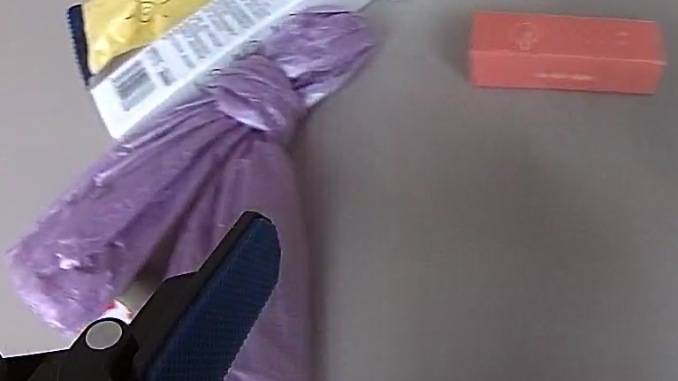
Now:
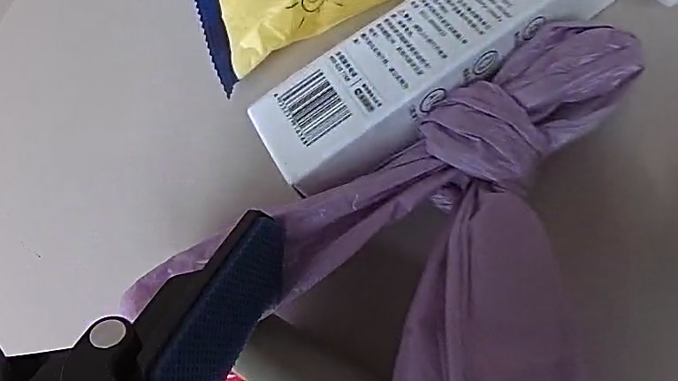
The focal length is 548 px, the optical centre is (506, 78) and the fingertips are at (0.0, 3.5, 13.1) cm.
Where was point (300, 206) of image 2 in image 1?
[117, 151]
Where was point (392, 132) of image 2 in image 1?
[184, 100]
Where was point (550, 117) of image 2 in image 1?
[306, 83]
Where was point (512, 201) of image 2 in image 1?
[275, 147]
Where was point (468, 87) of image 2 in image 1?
[243, 62]
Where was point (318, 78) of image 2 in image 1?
[138, 65]
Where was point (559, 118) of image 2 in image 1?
[313, 84]
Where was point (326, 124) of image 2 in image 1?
[140, 95]
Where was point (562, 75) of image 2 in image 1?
[315, 52]
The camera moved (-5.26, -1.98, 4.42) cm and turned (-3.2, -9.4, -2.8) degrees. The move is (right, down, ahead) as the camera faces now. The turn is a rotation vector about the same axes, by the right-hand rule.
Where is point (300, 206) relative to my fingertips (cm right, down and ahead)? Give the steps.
Match in image 1: (117, 151)
Lens distortion: large, but it has little effect on this depth
Without the rotation = (117, 151) rotated by (3.2, 9.4, 2.8) degrees = (238, 100)
Disparity in y = 100 - 206 = -106 px
Pixels from centre = 100 - 78 = 22 px
Depth = (focal length · move down - pixels from centre · move ahead) / disparity = (548 · (-1.98) - 22 · 4.42) / (-106) = (-1085.04 - 97.24) / (-106) = -1182.28 / (-106) = 11.2 cm
Right of the camera ≈ -4.5 cm
Down from the camera ≈ 2.8 cm
From the fingertips = (right, down, depth) - fingertips = (-4.5, 2.8, 11.2) - (0.0, 3.5, 13.1) = (-4.5, -0.7, -1.9) cm
Would the fingertips close on that exact spot? maybe
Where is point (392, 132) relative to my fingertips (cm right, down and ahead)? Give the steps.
Match in image 1: (184, 100)
Lens distortion: too large to triangulate
Estimated depth ≈ 13.1 cm
Right of the camera = (x - centre x) · depth / focal length = (392 - 506) · 13.1 / 548 = -2.7 cm
Down from the camera = (y - centre y) · depth / focal length = (132 - 78) · 13.1 / 548 = 1.3 cm
From the fingertips = (right, down, depth) - fingertips = (-2.7, 1.3, 13.1) - (0.0, 3.5, 13.1) = (-2.7, -2.2, 0.0) cm
Would the fingertips close on that exact spot? no
